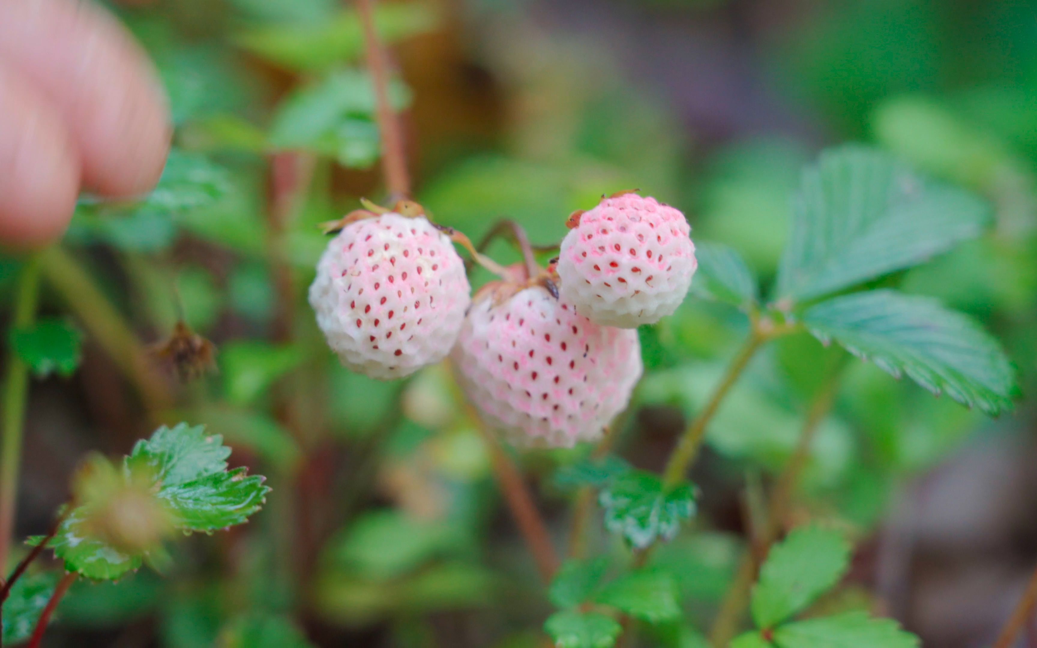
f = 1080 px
Work out how long the cluster of berry is. [millimetres] A rough figure will do.
=> 30
Does a 30 mm opening suffice to grasp the unripe strawberry located at (545, 369) across its width?
=> Yes.
How broad is the white strawberry located at (390, 295) (millimetres)? A rough figure will do.
=> 13
